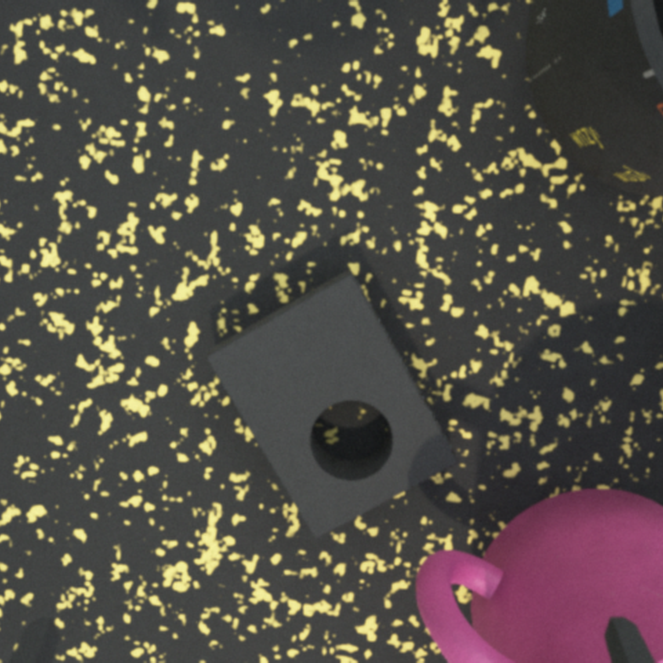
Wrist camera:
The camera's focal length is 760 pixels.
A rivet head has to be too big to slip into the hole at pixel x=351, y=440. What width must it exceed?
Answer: 0.026 metres
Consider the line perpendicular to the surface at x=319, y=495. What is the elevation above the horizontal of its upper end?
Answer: 90 degrees
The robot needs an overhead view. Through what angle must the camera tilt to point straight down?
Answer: 9 degrees
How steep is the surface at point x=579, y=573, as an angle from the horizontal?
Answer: 89 degrees
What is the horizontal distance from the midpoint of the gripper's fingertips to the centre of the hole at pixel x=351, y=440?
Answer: 0.014 metres
